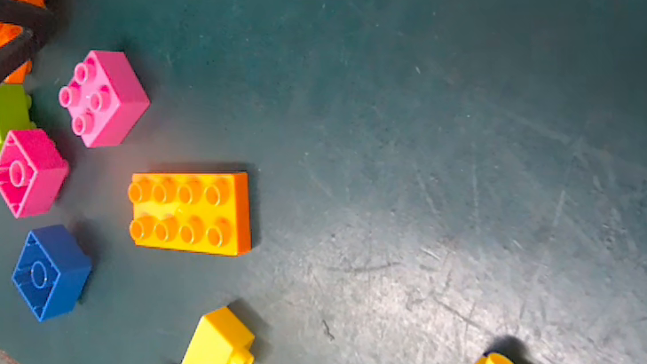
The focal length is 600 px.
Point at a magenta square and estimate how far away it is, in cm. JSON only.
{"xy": [105, 100], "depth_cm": 27.9}
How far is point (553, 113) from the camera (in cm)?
18.8
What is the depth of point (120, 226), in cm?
30.5
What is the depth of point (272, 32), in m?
0.249
